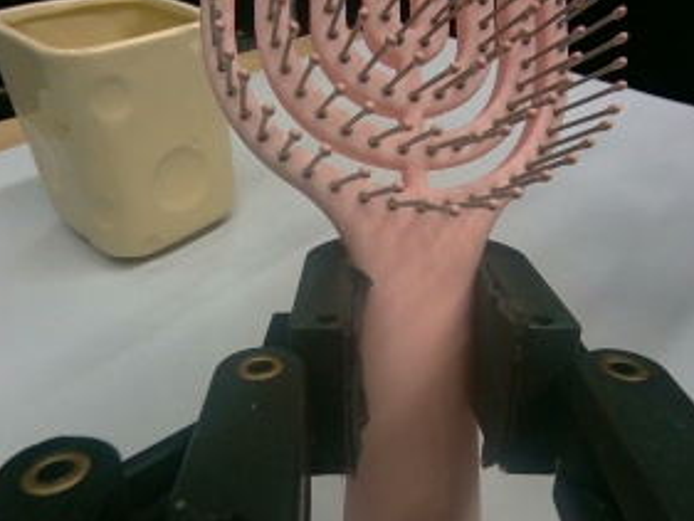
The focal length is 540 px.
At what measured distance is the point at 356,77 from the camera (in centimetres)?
8.1

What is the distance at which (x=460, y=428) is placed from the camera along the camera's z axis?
0.308ft

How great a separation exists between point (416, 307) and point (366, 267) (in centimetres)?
1.1

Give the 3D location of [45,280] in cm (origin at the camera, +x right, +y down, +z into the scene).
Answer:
(-15.2, 1.0, 27.3)

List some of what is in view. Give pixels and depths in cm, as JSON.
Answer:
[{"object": "handle", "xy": [418, 341], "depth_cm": 9.1}]

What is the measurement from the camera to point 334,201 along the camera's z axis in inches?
3.41

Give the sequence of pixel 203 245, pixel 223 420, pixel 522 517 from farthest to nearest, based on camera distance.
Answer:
pixel 203 245
pixel 522 517
pixel 223 420

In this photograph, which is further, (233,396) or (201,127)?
(201,127)

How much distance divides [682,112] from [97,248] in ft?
1.552

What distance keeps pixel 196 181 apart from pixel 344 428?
227mm

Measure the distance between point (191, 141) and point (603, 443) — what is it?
245mm

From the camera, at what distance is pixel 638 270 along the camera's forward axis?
28.8 centimetres

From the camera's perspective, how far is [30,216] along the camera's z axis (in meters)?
0.315

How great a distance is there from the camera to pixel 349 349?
74 millimetres

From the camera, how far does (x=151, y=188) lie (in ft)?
0.858

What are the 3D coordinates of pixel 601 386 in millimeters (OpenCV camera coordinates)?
(32, 16, 65)

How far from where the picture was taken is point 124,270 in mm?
280

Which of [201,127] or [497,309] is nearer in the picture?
[497,309]
